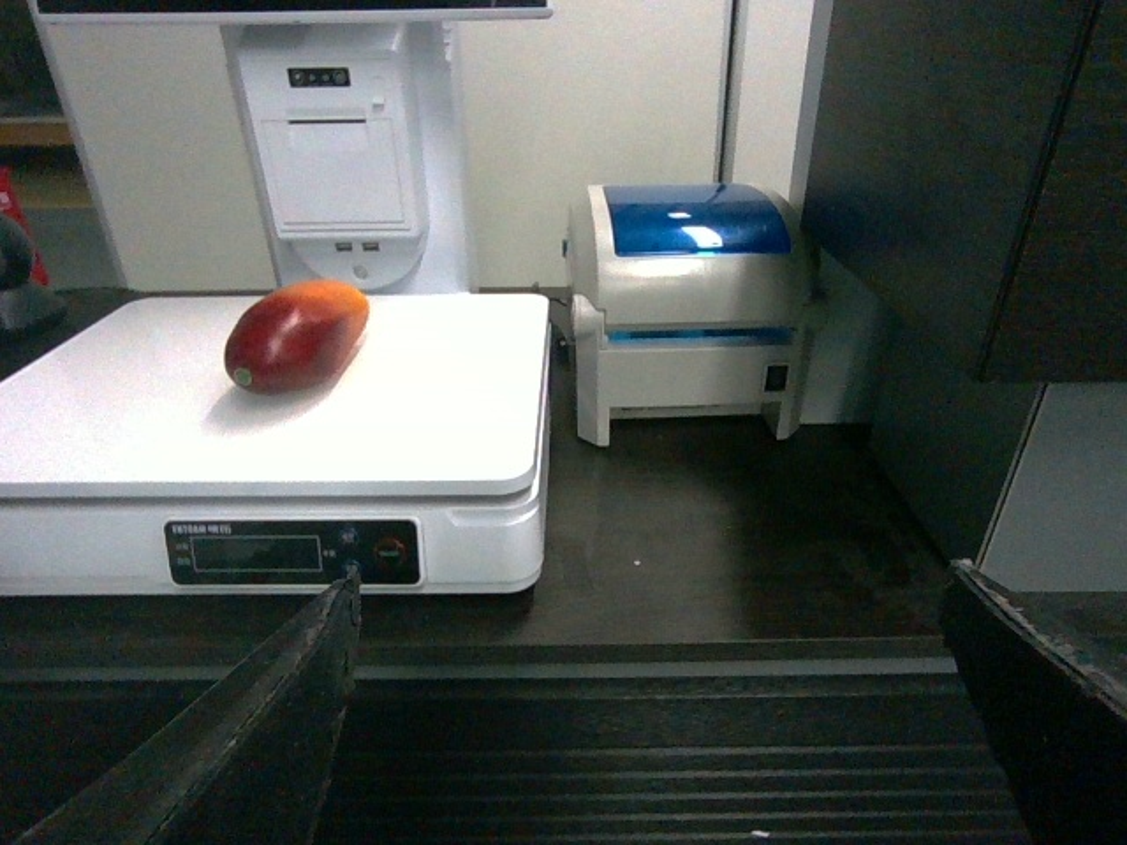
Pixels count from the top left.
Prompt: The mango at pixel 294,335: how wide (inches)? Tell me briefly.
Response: A grasp on the mango at pixel 294,335 requires a jaw opening of about 3.4 in.

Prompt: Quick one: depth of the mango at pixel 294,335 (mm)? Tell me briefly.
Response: The mango at pixel 294,335 appears at a camera distance of 407 mm.

